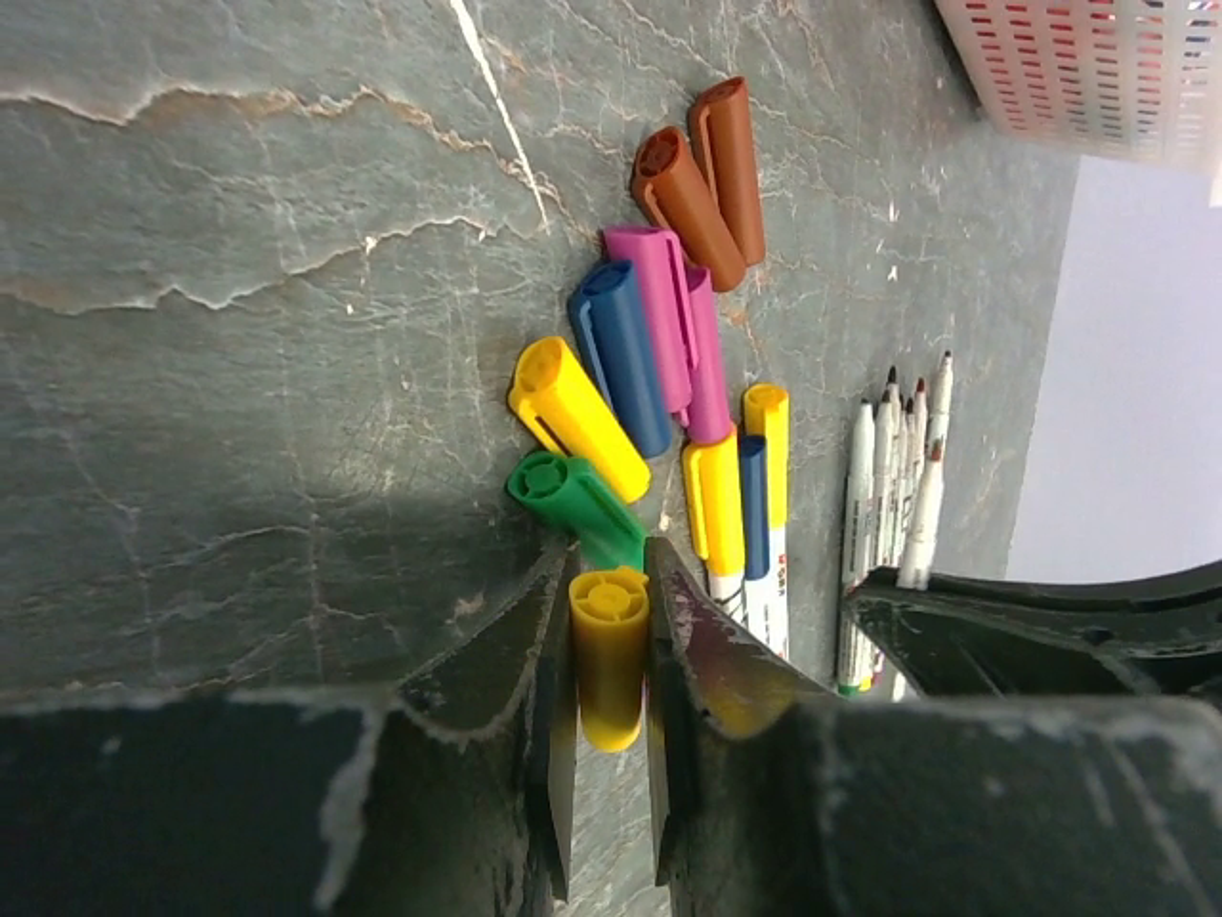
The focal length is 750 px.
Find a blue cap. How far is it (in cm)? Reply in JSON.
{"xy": [604, 306], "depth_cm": 14.1}
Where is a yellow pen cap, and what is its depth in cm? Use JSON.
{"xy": [558, 402], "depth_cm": 13.1}
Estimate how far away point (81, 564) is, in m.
0.08
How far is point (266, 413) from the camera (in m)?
0.10
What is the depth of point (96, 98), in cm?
7.9
